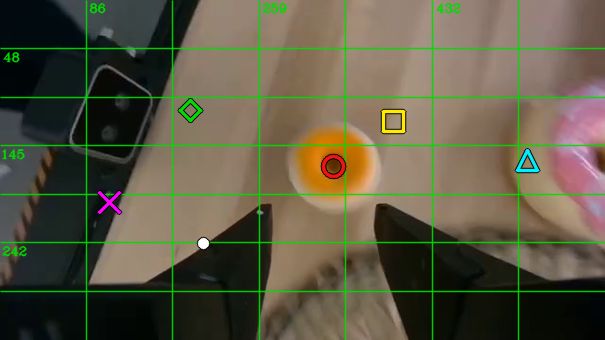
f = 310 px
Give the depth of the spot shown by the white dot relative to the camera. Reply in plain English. The depth is 0.171 m.
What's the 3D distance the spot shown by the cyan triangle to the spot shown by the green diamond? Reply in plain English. They're about 0.185 m apart.
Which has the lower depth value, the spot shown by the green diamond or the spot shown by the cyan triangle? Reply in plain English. The nearer one is the spot shown by the cyan triangle.
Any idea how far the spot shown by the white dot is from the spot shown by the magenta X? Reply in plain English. Roughly 0.060 m.
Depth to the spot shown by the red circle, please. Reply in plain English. Estimated at 0.159 m.
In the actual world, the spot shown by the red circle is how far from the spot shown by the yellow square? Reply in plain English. About 0.052 m, straight-line.
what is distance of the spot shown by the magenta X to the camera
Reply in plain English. Approximately 0.174 m.
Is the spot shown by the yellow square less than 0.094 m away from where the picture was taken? no
